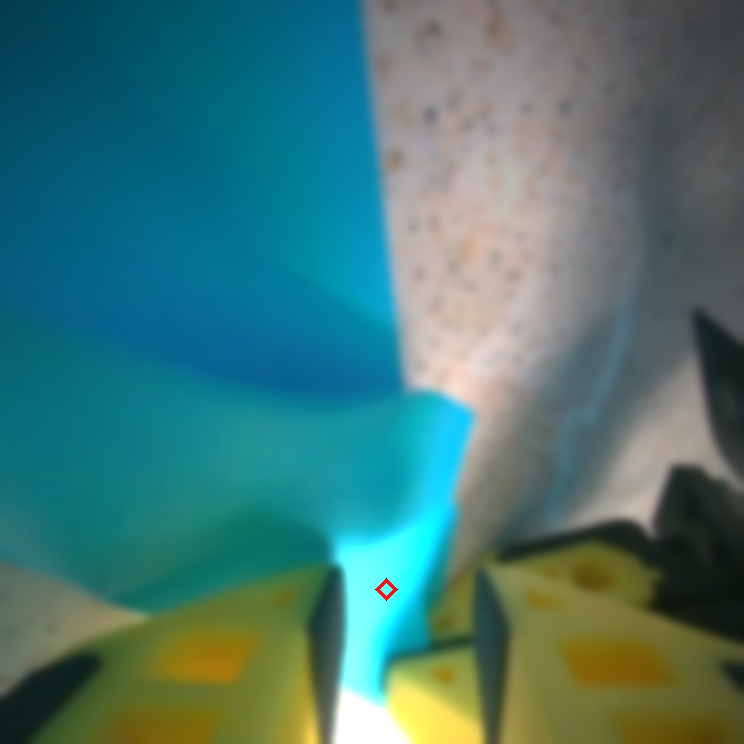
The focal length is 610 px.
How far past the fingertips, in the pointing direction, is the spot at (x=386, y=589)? Looks like 0.020 meters.
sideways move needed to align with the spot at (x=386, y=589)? Close to 0.005 meters left.
